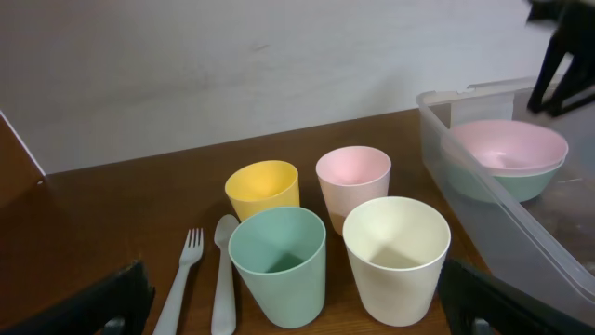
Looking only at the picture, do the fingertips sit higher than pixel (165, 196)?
No
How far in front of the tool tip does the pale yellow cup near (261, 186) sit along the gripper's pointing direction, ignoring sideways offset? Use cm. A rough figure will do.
24
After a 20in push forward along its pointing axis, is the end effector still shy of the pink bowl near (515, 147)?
No
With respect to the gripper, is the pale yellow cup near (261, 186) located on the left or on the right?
left
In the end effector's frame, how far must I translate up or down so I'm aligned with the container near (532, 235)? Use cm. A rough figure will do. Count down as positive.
5
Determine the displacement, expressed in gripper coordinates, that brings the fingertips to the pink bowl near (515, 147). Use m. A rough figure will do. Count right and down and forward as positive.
[0.27, 0.07, 0.27]
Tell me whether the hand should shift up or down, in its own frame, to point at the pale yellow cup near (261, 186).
down
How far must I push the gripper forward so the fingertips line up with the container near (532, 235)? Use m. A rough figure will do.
0.08
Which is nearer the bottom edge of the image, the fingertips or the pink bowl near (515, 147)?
The fingertips
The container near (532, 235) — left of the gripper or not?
No
